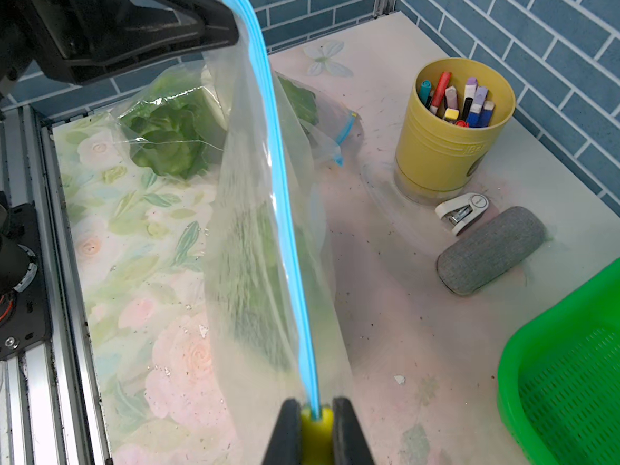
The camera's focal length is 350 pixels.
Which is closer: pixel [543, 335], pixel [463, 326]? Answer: pixel [543, 335]
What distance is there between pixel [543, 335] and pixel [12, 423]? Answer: 55.5 cm
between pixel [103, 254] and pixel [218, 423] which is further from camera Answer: pixel [103, 254]
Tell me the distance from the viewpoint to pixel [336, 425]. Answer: 8.5 cm
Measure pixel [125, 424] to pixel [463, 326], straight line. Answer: 40.1 cm
